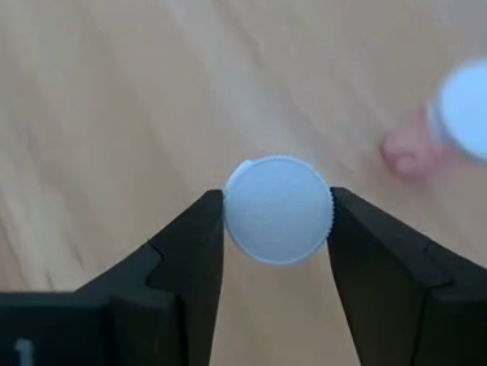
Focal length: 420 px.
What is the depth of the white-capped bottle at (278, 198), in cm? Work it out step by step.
Actual size ~ 2.6 cm
Edges: (278, 155), (278, 264)
Apparent size = 264 - 155 = 109 px
Distance = focal length * actual size / apparent size = 420 * 2.6 / 109 = 10.0 cm
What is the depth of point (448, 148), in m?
0.11
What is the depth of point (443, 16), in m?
0.17
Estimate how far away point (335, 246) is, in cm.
9.5
